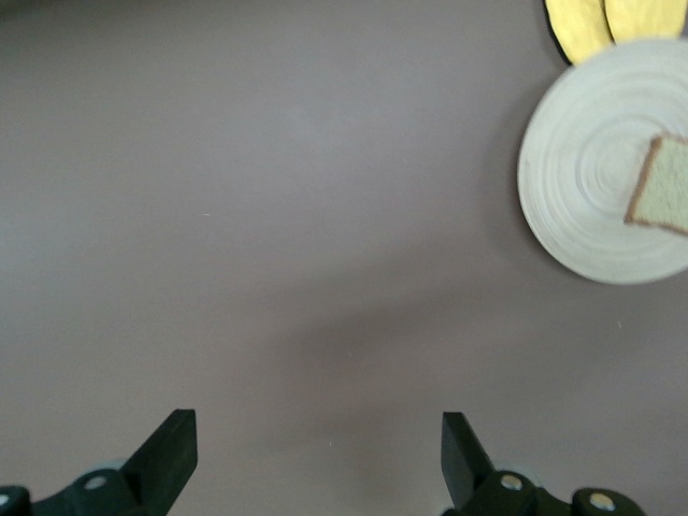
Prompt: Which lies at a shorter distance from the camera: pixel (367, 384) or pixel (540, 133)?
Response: Pixel (540, 133).

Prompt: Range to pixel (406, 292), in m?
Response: It's 0.581 metres away.

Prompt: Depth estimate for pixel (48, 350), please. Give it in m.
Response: It's about 0.608 metres away.

